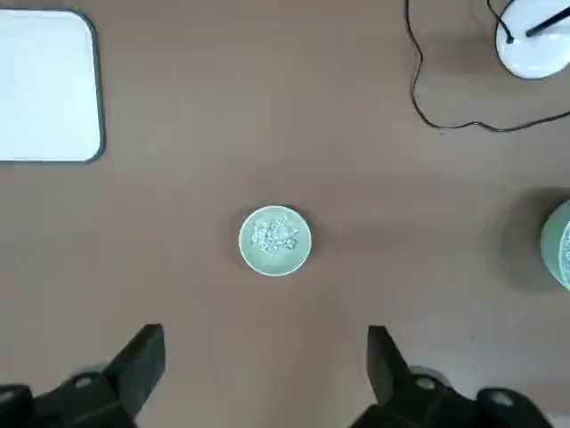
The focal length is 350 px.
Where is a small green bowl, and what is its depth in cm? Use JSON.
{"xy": [270, 262], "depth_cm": 60.3}
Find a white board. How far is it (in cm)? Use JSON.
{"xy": [50, 102], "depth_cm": 57.8}
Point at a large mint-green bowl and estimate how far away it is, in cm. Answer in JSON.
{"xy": [555, 238], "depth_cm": 56.2}
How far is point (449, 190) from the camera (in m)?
0.616
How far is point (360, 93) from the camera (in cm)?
58.6
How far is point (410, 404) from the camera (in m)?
0.086
